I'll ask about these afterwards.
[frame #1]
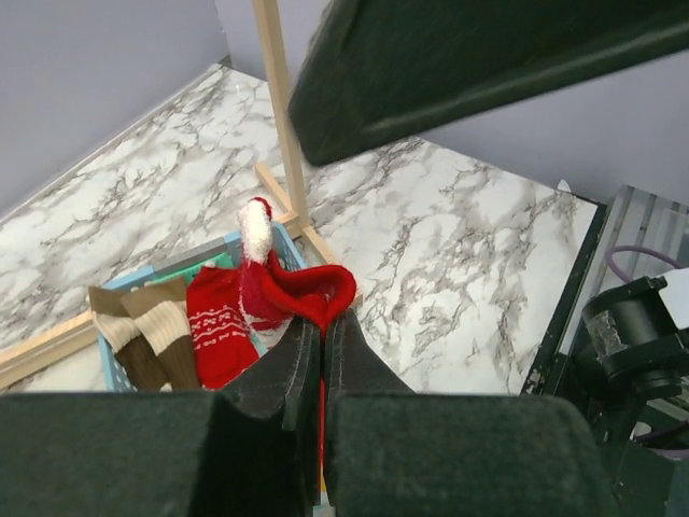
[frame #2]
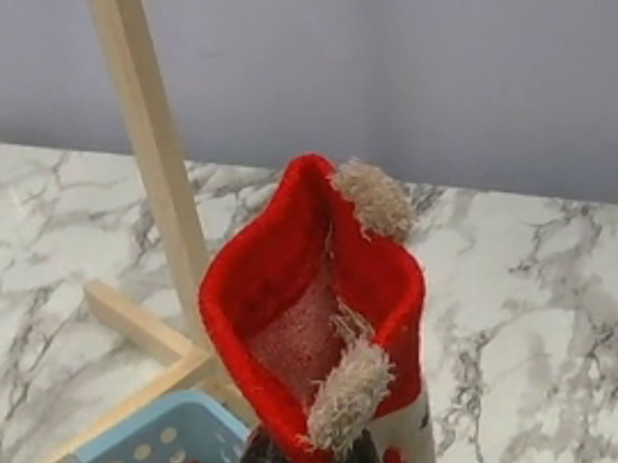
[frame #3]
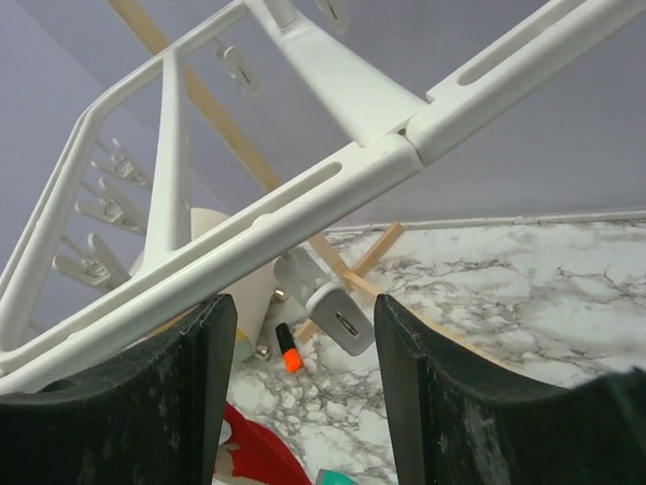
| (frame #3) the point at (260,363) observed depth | 74.7 cm. |
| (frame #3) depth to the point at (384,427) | 55.0 cm. |
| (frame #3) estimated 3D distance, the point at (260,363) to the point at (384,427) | 27.7 cm. |
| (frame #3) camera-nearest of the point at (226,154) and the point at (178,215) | The point at (178,215). |
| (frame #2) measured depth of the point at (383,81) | 70.3 cm. |
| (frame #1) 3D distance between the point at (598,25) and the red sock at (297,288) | 10.4 cm. |
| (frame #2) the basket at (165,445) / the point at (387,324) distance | 31.8 cm. |
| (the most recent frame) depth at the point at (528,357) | 51.1 cm. |
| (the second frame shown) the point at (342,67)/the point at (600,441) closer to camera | The point at (600,441). |
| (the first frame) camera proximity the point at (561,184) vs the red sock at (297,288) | The red sock at (297,288). |
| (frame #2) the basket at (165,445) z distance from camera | 42.5 cm. |
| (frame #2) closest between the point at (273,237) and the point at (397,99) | The point at (273,237). |
